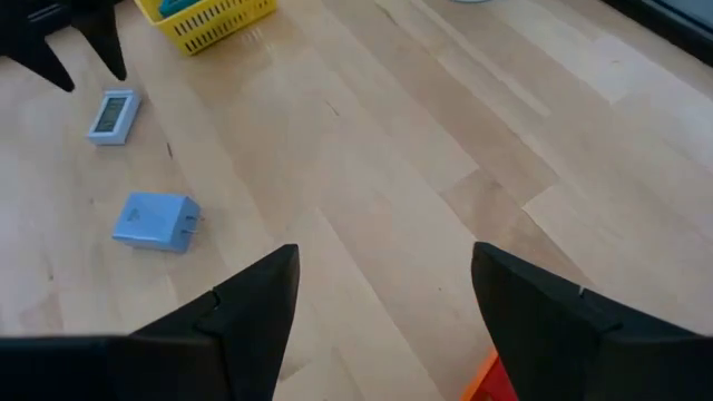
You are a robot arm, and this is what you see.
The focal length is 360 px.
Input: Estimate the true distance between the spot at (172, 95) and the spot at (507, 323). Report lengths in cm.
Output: 42.7
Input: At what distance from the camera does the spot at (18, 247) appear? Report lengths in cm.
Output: 34.2
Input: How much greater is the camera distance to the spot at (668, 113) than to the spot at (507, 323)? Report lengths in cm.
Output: 23.8
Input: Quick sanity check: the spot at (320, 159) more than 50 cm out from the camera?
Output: No.
